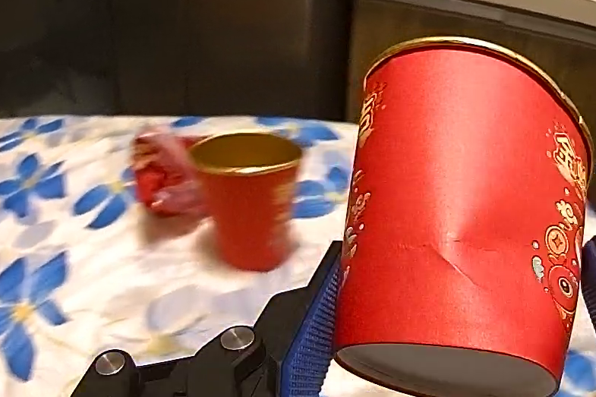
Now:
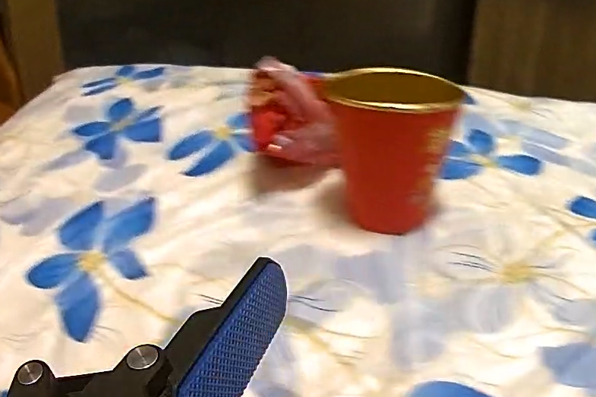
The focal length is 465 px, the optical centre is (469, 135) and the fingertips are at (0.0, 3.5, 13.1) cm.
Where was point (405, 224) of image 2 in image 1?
[266, 262]
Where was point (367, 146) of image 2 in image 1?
[229, 202]
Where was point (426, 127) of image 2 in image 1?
[274, 184]
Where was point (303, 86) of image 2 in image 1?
[176, 147]
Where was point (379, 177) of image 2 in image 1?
[242, 226]
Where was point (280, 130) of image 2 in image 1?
[160, 188]
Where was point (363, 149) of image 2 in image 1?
[226, 204]
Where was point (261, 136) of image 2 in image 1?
[145, 194]
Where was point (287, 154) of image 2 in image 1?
[168, 207]
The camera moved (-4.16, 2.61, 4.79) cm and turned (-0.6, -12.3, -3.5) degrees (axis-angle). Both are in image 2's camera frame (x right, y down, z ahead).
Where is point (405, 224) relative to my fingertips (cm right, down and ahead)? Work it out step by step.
In image 1: (266, 262)
Lens distortion: too large to triangulate
Depth ≈ 27.0 cm
Right of the camera ≈ -3.8 cm
Down from the camera ≈ 5.3 cm
Offset = (right, down, depth) − fingertips = (-3.8, 5.3, 27.0) − (0.0, 3.5, 13.1) = (-3.8, 1.8, 13.9) cm
Between the fingers? no
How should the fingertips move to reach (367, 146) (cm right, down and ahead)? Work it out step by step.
In image 1: (229, 202)
Lens distortion: too large to triangulate
Depth ≈ 24.3 cm
Right of the camera = (x − centre x) × depth ÷ focal length = (367 − 469) × 24.3 ÷ 465 = -5.3 cm
Down from the camera = (y − centre y) × depth ÷ focal length = (146 − 135) × 24.3 ÷ 465 = 0.6 cm
Offset = (right, down, depth) − fingertips = (-5.3, 0.6, 24.3) − (0.0, 3.5, 13.1) = (-5.3, -2.9, 11.2) cm
Between the fingers? no
